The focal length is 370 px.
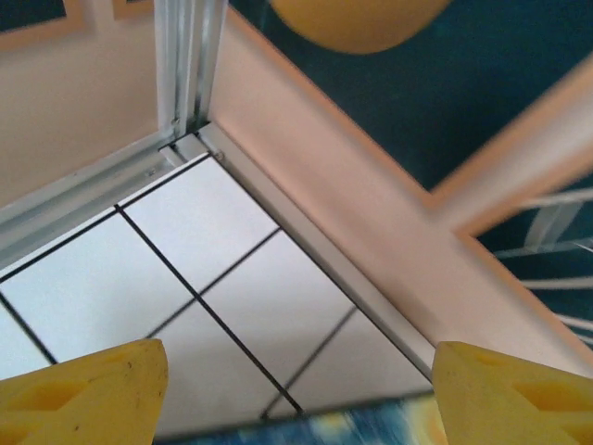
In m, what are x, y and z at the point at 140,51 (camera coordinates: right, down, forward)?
(-0.127, -0.142, 0.298)

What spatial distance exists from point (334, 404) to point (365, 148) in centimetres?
20.2

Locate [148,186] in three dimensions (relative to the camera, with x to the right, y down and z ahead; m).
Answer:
(-0.130, -0.034, 0.325)

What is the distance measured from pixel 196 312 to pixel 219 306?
18mm

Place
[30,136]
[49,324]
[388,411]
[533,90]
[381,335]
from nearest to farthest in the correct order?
1. [533,90]
2. [388,411]
3. [49,324]
4. [30,136]
5. [381,335]

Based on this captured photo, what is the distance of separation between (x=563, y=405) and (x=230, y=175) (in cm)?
31.9

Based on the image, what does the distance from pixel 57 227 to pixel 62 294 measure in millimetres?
56

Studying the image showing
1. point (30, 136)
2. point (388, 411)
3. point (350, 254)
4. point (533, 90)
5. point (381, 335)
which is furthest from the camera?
point (350, 254)

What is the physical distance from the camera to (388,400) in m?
0.22

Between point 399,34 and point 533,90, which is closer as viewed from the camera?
point 533,90

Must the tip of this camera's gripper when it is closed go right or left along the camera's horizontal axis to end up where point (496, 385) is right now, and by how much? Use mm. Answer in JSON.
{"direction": "right", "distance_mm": 36}

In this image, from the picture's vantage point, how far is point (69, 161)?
1.033ft

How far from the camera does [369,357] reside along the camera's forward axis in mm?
315

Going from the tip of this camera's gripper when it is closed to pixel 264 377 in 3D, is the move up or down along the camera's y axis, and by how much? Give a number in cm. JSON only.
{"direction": "down", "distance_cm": 8.4}

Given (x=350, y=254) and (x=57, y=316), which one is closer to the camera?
(x=57, y=316)

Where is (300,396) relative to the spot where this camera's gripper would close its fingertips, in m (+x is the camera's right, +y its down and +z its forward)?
(0.003, 0.099, 0.190)

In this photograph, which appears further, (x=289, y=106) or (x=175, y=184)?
(x=175, y=184)

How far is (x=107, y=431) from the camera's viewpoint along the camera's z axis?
2.64 inches

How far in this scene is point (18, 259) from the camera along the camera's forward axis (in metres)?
0.27

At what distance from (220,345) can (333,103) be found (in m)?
0.20

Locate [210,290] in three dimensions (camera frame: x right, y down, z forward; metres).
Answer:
(-0.069, 0.054, 0.300)

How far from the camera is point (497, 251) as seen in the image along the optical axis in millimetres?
253

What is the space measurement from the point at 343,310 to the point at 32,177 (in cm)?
28.3

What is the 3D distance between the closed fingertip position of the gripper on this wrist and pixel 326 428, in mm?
133

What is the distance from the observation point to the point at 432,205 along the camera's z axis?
0.879ft

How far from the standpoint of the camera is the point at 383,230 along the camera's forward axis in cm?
31.5

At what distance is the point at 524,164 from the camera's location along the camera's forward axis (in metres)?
0.21
